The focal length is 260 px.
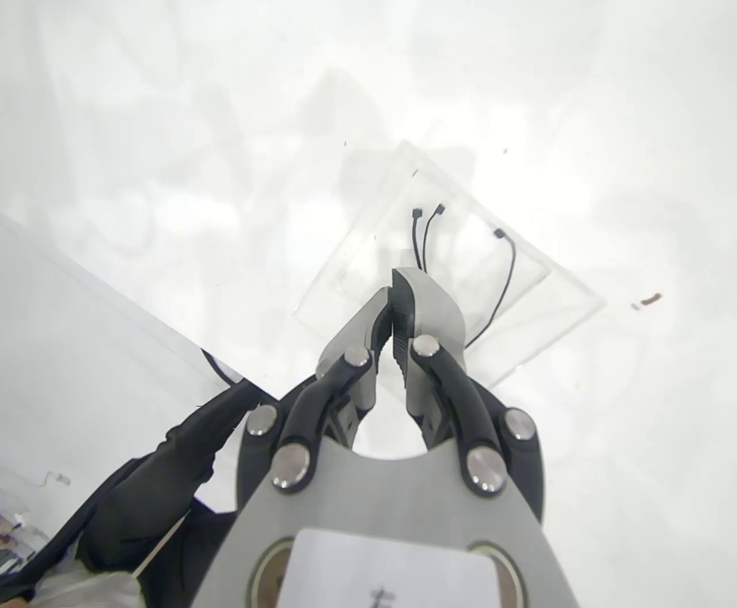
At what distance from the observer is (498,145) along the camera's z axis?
0.116m

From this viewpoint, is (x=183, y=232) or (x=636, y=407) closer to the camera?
(x=636, y=407)

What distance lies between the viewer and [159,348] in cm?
128.6

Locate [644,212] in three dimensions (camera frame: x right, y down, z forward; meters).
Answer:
(0.110, -0.031, 0.111)

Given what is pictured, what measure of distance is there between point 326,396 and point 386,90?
0.132 metres

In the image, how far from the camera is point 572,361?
0.139 metres

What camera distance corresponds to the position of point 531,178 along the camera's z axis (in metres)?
0.117

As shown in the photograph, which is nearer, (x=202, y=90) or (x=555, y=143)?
(x=555, y=143)

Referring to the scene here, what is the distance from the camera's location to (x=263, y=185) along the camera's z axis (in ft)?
0.490

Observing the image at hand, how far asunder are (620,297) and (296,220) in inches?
6.90

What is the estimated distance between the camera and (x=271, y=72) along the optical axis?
0.423 ft

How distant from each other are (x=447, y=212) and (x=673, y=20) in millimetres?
103

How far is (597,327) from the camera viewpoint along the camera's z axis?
13.1cm

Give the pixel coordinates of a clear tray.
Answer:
(566, 306)

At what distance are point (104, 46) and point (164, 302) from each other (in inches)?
6.29

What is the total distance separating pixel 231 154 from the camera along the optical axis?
148 mm

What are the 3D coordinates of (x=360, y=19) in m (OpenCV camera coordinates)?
(-0.013, -0.117, 0.113)
